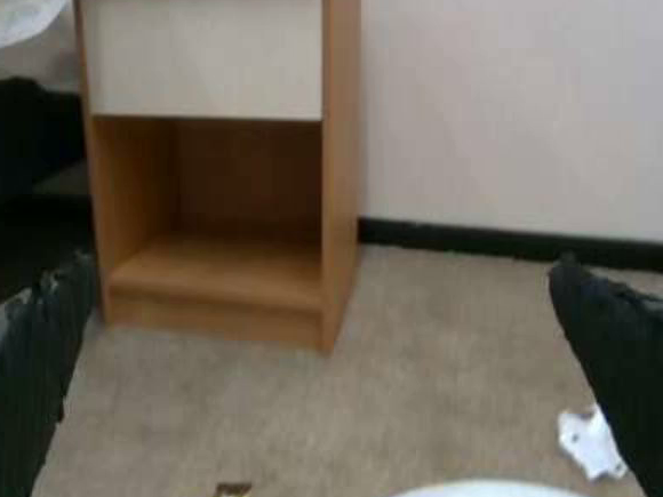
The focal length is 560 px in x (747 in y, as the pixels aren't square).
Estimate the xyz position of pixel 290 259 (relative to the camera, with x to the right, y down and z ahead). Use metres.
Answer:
(-0.072, 0.015, 0.956)

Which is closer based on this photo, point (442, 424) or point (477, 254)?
point (442, 424)

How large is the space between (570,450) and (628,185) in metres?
0.539

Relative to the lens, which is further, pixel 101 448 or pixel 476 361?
pixel 476 361

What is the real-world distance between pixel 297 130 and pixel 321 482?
594mm

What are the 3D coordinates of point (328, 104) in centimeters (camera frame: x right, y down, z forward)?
(-0.6, -14.6, 76.2)

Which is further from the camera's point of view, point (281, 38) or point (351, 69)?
point (351, 69)

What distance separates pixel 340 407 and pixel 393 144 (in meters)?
0.509

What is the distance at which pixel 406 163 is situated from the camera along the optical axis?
113.6 cm

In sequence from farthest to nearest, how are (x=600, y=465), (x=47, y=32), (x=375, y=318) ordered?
1. (x=375, y=318)
2. (x=47, y=32)
3. (x=600, y=465)

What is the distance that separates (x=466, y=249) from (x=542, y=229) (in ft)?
0.466

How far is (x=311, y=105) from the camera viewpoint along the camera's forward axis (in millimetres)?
760

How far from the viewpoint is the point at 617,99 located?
3.436 ft

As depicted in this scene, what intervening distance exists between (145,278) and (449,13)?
66.2 cm

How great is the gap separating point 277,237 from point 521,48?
51.7 centimetres

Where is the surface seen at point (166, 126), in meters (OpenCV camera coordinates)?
(-0.322, -0.178, 1.059)

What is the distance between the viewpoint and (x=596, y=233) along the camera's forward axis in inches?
43.22

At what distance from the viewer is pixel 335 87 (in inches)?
30.80

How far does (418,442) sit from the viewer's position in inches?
27.38

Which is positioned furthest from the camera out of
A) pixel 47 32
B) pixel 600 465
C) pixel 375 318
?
pixel 375 318

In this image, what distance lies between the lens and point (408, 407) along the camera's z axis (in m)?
0.753

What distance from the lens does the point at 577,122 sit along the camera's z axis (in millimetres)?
1066

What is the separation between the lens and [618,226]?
1089 millimetres
